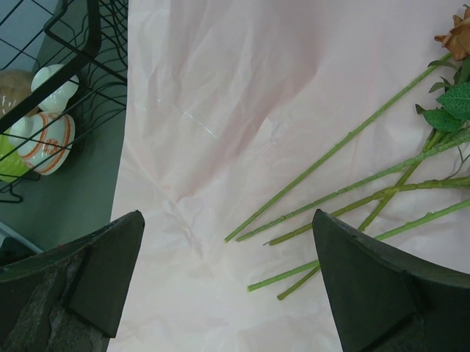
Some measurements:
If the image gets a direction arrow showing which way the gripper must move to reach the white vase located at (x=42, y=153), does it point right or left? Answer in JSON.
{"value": "left"}
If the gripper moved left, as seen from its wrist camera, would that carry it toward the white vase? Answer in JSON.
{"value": "yes"}
